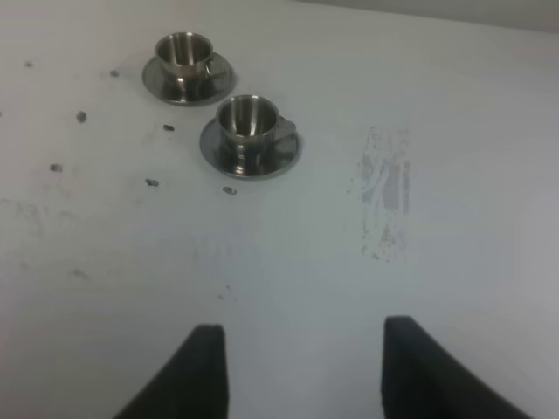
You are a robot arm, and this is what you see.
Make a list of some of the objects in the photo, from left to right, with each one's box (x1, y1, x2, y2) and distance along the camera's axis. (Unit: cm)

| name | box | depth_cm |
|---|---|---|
| metal saucer | [142, 52, 235, 106] | 56.5 |
| metal cup | [155, 32, 213, 82] | 56.2 |
| metal saucer | [200, 119, 300, 179] | 49.7 |
| metal cup | [216, 95, 281, 155] | 49.7 |

